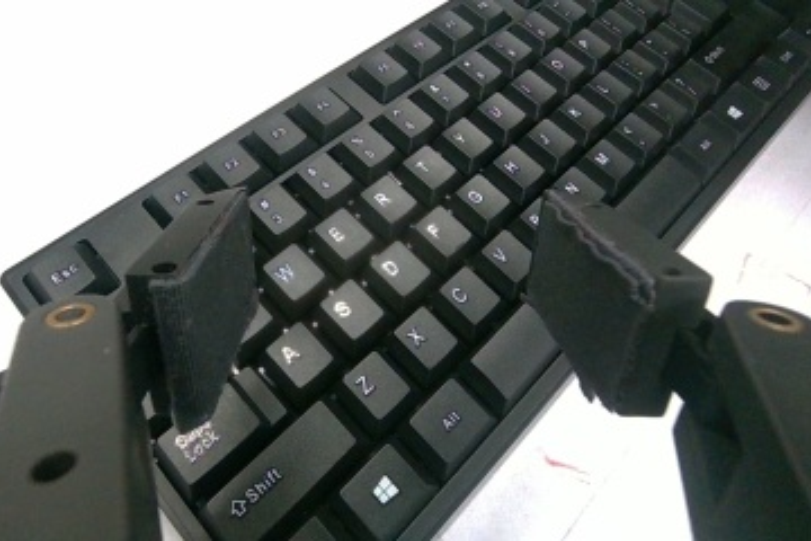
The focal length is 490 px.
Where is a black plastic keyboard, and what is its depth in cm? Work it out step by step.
Pixel: (613, 102)
Edge pixels: (356, 57), (559, 385)
Apparent size = √((559 - 356)² + (385 - 57)²) = 386 px
Physical size ≈ 13.1 cm
Depth = focal length × physical size / apparent size = 490 × 13.1 / 386 = 16.6 cm
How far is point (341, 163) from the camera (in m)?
0.161
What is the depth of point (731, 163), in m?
0.177
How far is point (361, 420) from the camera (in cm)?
12.4
